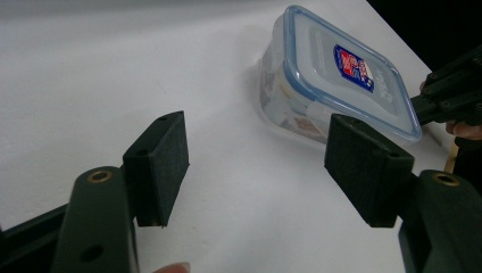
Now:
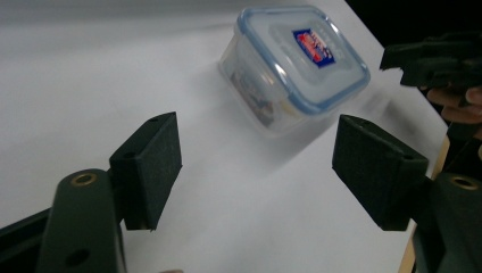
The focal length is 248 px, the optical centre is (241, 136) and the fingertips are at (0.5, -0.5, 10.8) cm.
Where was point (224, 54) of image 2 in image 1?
[265, 49]
